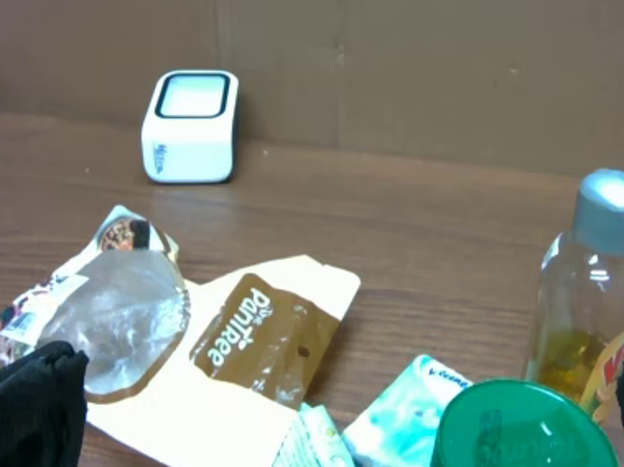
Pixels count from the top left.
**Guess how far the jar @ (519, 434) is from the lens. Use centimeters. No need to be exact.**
~20cm

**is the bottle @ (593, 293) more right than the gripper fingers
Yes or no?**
yes

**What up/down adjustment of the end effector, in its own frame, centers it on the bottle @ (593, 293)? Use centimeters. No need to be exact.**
down: 7cm

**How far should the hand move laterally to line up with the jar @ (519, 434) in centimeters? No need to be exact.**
right: 6cm

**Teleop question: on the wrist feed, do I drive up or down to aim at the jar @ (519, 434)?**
down

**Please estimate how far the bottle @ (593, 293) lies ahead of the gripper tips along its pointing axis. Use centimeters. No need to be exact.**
~11cm

